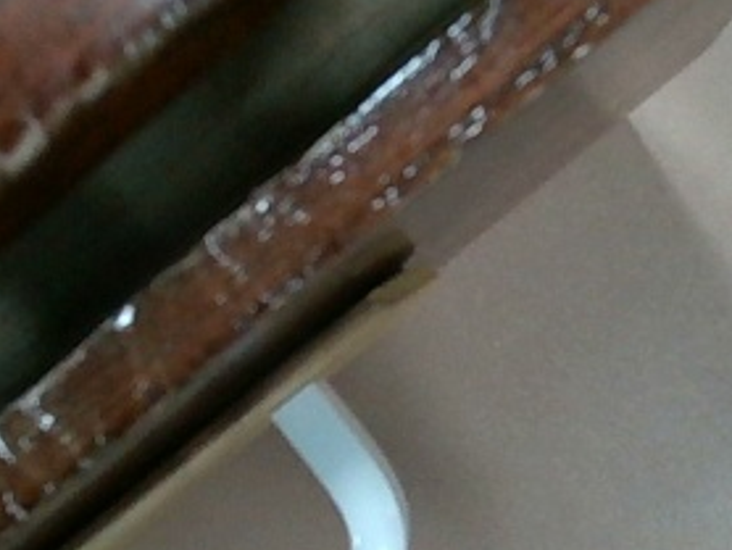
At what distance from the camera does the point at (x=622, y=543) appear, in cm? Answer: 27.4 centimetres.
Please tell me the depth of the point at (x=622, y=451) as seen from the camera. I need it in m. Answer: 0.276 metres.
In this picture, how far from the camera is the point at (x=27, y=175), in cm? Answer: 7.9 centimetres.
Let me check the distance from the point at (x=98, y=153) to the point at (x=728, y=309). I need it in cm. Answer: 22.9 centimetres.
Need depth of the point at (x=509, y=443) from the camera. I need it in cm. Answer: 28.0 centimetres.
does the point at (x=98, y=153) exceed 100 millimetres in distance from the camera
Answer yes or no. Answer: No.
